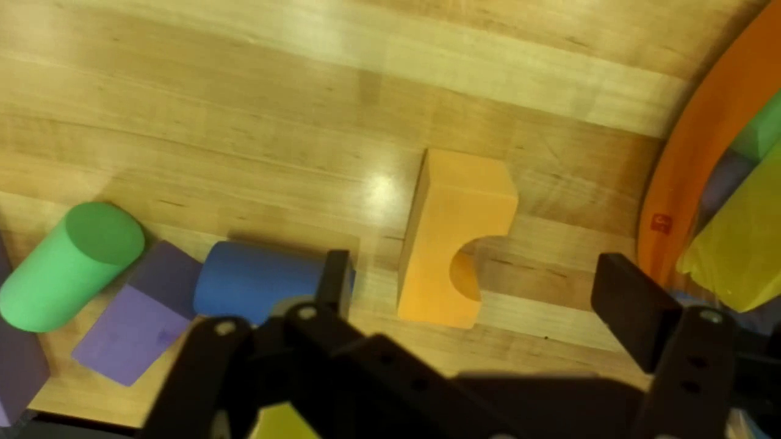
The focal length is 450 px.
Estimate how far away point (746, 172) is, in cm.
17.0
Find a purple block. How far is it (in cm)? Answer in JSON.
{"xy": [131, 335], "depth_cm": 23.3}
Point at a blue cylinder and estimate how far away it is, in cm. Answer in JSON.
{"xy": [259, 280], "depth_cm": 21.6}
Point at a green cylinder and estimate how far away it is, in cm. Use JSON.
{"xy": [71, 265], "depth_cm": 21.0}
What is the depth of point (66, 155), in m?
0.224
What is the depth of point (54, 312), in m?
0.229
